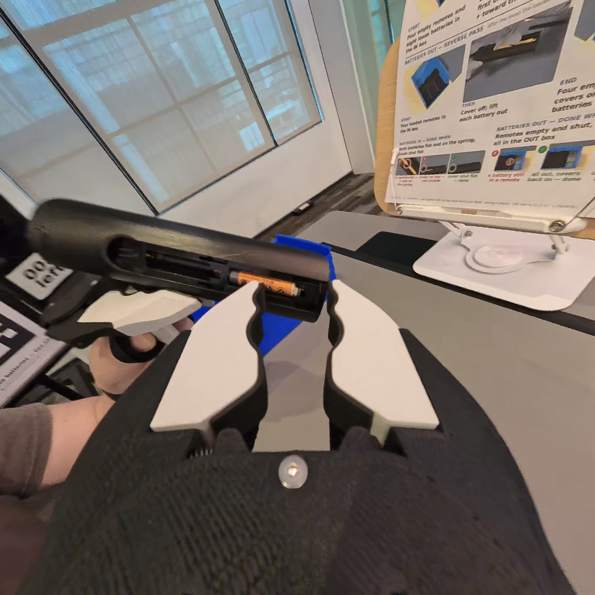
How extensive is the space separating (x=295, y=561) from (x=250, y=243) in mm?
128

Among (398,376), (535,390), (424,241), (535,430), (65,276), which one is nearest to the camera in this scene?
(398,376)

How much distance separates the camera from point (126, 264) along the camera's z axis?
15.0 cm

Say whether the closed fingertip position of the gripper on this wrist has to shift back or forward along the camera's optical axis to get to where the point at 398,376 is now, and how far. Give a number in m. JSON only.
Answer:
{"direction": "back", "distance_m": 0.070}

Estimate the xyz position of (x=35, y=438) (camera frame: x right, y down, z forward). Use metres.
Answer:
(-0.330, 0.178, 0.314)

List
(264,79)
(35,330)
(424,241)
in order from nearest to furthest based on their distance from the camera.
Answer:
1. (424,241)
2. (35,330)
3. (264,79)

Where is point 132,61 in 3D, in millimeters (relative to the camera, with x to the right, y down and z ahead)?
(-1386, -1979, 2096)

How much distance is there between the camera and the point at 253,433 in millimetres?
364

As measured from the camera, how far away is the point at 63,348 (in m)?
0.763

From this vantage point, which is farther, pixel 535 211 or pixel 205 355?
pixel 535 211

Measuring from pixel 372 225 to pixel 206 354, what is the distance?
686 mm

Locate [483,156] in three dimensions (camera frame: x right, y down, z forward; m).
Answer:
(0.223, -0.168, 0.299)

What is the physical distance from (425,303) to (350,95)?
333.7cm

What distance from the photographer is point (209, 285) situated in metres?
0.148

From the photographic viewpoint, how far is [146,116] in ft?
7.407

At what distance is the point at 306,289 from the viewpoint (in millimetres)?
145

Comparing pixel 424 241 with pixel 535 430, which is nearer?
pixel 535 430

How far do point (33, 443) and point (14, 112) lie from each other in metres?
2.833

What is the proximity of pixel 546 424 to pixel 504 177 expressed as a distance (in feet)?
0.885

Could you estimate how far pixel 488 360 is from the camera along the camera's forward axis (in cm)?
31.8

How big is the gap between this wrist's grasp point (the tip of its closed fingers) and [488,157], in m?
0.316

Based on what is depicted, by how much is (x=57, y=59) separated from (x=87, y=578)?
124.16 inches

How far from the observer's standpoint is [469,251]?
1.530 ft

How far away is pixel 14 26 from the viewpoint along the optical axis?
173.6 centimetres

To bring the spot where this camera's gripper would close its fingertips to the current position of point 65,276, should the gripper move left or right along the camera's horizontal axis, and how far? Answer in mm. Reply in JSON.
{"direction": "left", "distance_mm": 197}

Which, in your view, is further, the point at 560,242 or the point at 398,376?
the point at 560,242

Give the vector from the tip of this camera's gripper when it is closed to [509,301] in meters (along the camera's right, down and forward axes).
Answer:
(0.308, 0.012, 0.216)
